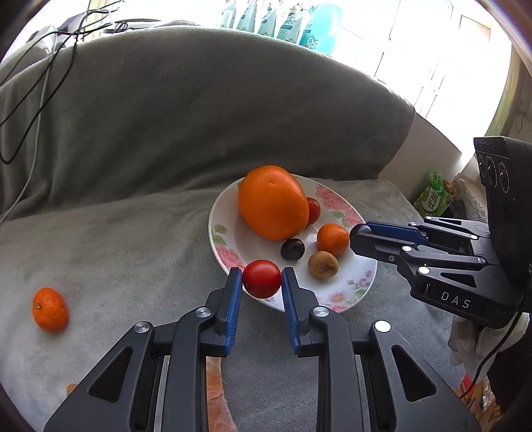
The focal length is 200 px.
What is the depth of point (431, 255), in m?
0.098
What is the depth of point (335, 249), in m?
0.201
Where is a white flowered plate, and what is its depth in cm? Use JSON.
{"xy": [229, 258], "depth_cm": 16.7}
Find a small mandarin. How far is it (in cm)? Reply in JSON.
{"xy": [332, 238], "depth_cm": 20.1}
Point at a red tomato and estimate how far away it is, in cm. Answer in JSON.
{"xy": [262, 278], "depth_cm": 11.8}
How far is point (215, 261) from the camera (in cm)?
18.7
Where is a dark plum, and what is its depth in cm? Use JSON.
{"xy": [293, 249], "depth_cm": 19.5}
